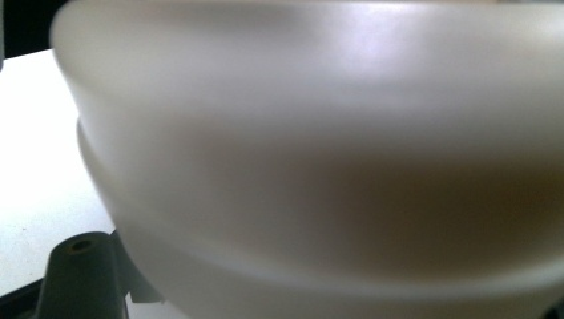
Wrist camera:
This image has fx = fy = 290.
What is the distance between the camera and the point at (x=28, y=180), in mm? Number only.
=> 175
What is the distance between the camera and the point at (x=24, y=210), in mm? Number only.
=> 157
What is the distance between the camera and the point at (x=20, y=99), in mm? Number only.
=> 247
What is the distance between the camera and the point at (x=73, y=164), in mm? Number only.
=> 187
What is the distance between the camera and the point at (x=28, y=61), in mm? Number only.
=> 313
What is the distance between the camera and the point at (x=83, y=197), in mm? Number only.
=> 166
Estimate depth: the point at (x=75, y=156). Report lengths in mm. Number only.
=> 192
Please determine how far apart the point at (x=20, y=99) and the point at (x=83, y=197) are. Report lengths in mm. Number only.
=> 156
